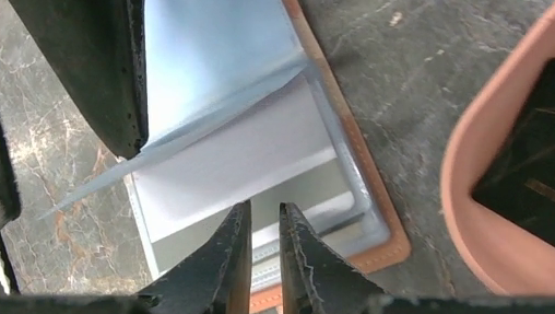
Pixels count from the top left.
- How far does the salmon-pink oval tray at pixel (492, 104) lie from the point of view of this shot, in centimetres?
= 13.5
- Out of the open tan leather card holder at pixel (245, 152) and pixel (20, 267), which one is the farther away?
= pixel (20, 267)
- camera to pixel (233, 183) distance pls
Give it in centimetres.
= 17.8
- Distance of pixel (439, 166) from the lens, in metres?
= 0.175
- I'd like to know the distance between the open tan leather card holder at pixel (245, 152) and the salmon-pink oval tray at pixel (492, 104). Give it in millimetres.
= 86
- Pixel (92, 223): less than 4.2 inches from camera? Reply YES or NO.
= NO
